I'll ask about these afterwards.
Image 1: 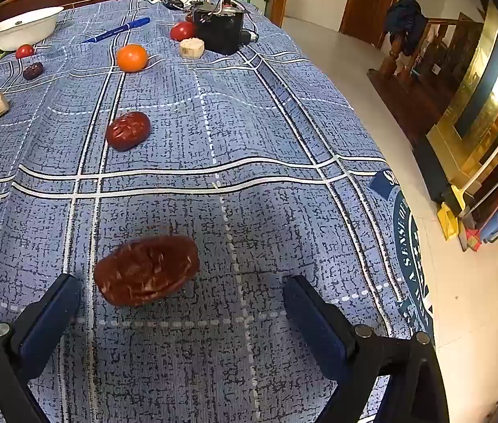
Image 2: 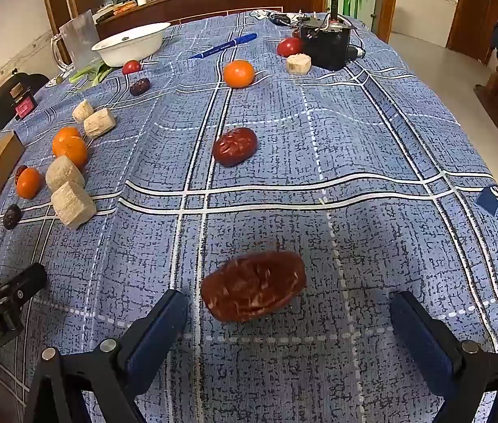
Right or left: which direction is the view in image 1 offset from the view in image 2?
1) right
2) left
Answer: 1) right
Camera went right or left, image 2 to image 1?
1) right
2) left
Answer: 1) right
